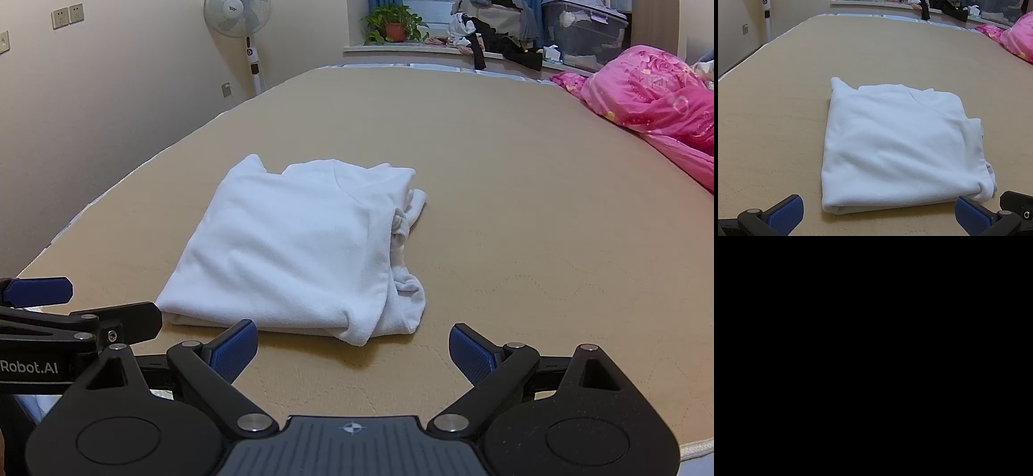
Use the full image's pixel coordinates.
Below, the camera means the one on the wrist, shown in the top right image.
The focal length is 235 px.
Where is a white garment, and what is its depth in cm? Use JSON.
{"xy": [899, 145], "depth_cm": 31.1}
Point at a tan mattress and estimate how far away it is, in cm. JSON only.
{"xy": [762, 120], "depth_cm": 40.8}
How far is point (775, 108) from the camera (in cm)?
44.2
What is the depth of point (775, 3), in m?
1.728
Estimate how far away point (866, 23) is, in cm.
118.1
